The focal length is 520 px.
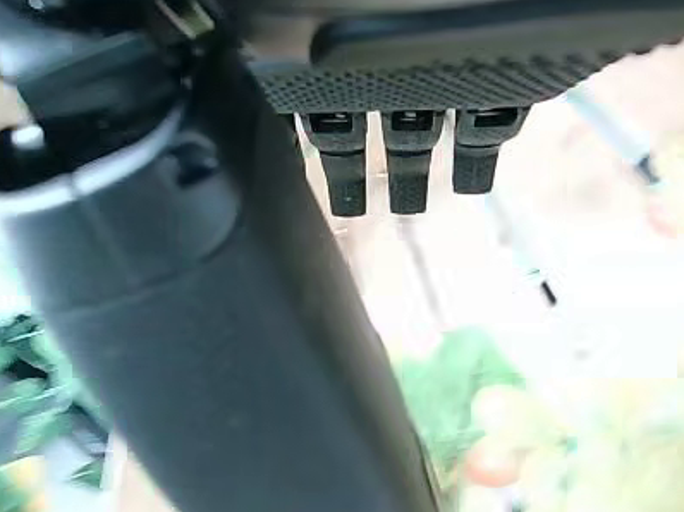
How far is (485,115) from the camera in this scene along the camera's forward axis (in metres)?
0.129

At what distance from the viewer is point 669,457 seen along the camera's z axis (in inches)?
6.12

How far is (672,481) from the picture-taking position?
15.1cm

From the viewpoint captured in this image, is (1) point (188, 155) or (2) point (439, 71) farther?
(2) point (439, 71)

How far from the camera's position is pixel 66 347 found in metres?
0.054

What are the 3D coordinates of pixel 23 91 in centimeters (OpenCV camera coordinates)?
(-2.9, -1.5, 4.8)

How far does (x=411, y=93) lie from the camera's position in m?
0.083

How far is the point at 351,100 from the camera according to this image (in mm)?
87

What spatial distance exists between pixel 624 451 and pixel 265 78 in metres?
0.167

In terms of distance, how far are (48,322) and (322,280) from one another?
0.093 feet

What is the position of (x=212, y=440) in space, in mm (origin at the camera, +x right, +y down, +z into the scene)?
(-15, 22, 61)

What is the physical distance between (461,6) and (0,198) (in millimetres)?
46

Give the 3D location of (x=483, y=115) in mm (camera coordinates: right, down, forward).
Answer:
(35, -35, 129)

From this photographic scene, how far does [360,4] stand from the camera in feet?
0.155

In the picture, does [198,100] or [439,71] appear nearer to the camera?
[198,100]

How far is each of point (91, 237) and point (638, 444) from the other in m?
0.179

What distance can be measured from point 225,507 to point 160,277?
0.111 feet

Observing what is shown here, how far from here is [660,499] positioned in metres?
0.151

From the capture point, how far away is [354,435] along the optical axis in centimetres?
6.6

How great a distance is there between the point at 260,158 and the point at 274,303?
1.5cm
